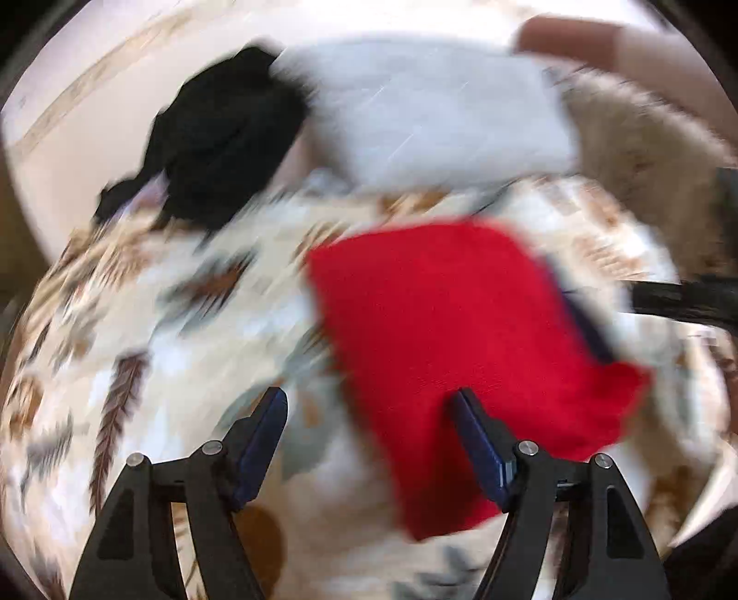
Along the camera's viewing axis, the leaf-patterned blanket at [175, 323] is 26cm out.
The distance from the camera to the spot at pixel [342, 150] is 36cm.
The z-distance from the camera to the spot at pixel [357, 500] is 16cm.
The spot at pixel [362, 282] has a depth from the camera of 21cm.
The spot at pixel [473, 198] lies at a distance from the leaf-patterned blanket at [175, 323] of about 45cm.
